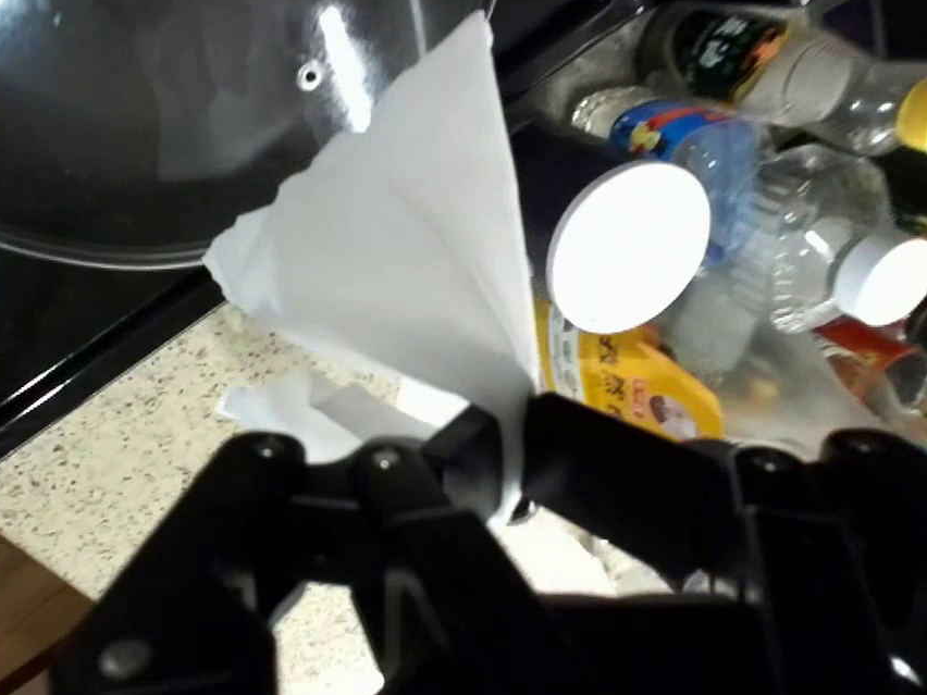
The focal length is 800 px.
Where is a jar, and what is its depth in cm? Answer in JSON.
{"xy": [629, 246], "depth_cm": 37.0}
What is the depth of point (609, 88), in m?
0.49
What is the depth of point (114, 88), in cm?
32.0
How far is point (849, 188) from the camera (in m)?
0.37
